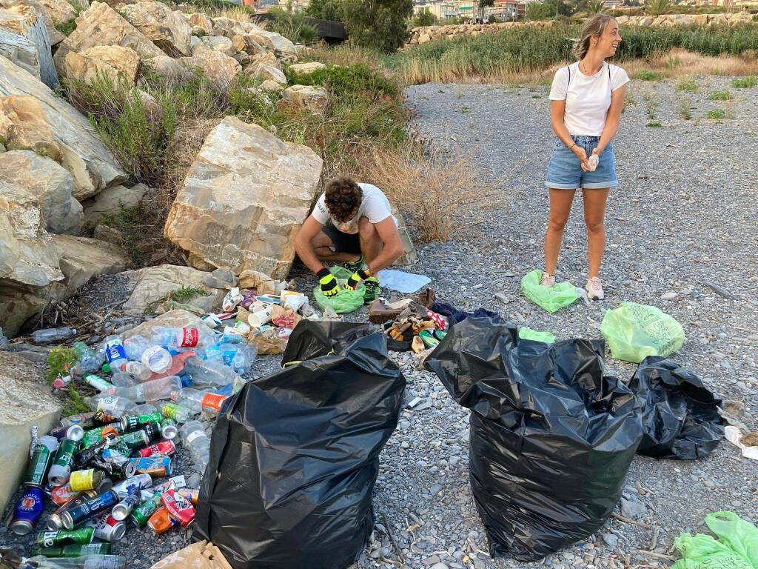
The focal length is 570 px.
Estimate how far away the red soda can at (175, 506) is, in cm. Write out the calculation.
Opposite edges: (164, 492), (192, 521)
Actual size ≈ 16.0 cm
Apparent size = sqrt((192 - 164)^2 + (521 - 492)^2) = 40 px
Distance = focal length * actual size / apparent size = 570 * 16.0 / 40 = 228.0 cm
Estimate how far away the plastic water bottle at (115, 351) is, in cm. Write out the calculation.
Opposite edges: (113, 336), (121, 370)
Actual size ≈ 19.3 cm
Apparent size = sqrt((121 - 113)^2 + (370 - 336)^2) = 35 px
Distance = focal length * actual size / apparent size = 570 * 19.3 / 35 = 314.3 cm
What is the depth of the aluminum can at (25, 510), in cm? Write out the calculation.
Opposite edges: (40, 487), (16, 534)
Actual size ≈ 20.6 cm
Apparent size = sqrt((40 - 16)^2 + (534 - 487)^2) = 53 px
Distance = focal length * actual size / apparent size = 570 * 20.6 / 53 = 221.5 cm
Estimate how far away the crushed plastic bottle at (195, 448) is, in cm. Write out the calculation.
Opposite edges: (182, 425), (205, 469)
Actual size ≈ 23.3 cm
Apparent size = sqrt((205 - 182)^2 + (469 - 425)^2) = 50 px
Distance = focal length * actual size / apparent size = 570 * 23.3 / 50 = 265.6 cm
